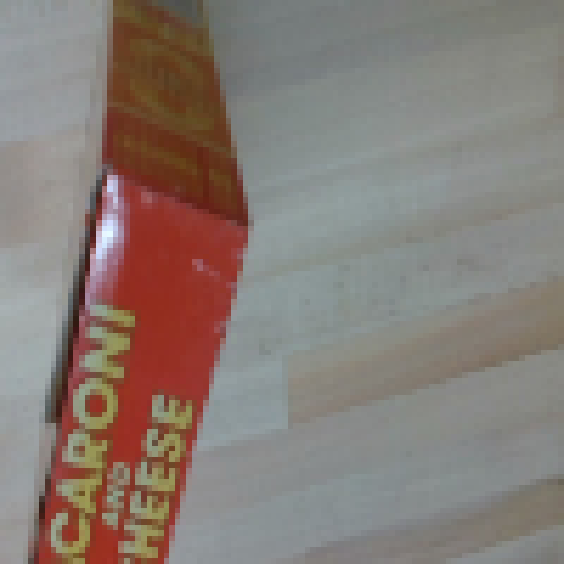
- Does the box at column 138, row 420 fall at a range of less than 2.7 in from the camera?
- No.
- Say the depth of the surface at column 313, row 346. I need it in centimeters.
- Close to 38.0 cm.
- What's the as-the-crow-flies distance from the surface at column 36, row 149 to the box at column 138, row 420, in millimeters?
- Looks like 171 mm.
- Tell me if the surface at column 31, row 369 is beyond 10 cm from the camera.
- Yes.
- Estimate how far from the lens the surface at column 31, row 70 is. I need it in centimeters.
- Maybe 29.7 cm.
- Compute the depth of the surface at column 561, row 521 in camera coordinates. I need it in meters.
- It's roughly 0.474 m from the lens.
